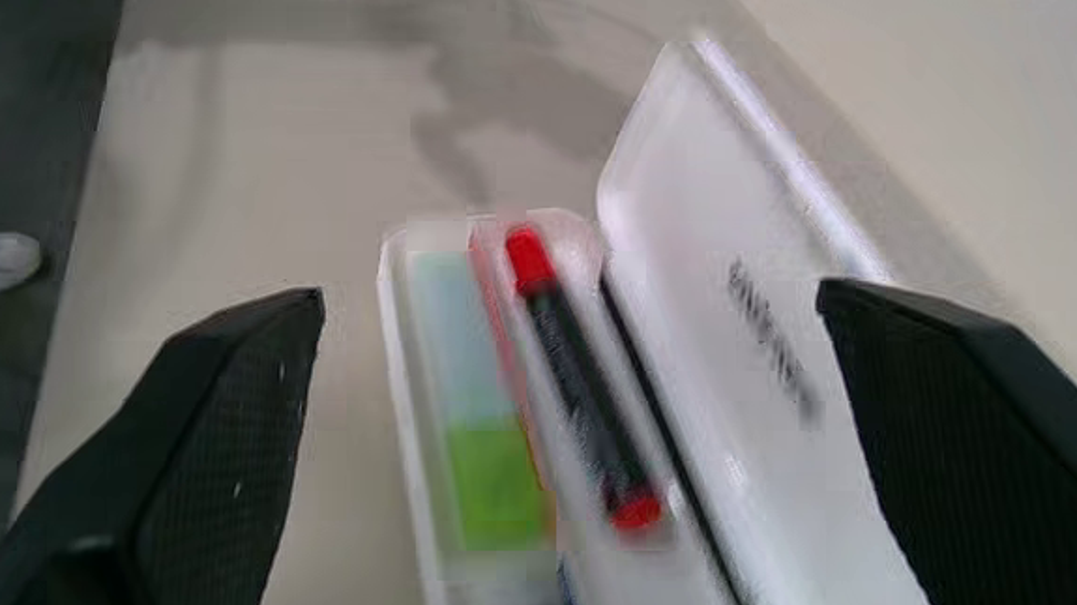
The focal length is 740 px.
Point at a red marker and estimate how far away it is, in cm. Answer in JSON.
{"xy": [632, 504], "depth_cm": 22.0}
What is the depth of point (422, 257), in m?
0.290
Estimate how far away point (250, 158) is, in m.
0.327
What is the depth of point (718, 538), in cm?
21.9
